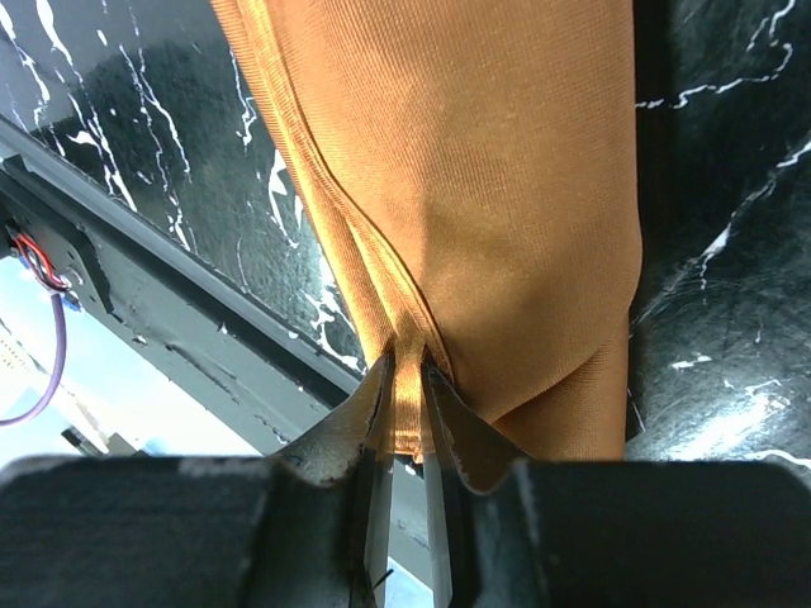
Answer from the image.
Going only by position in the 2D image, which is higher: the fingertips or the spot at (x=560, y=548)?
The fingertips.
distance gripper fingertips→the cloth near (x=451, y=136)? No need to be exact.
About 8 centimeters.
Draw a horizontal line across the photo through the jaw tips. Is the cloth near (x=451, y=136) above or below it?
Above.
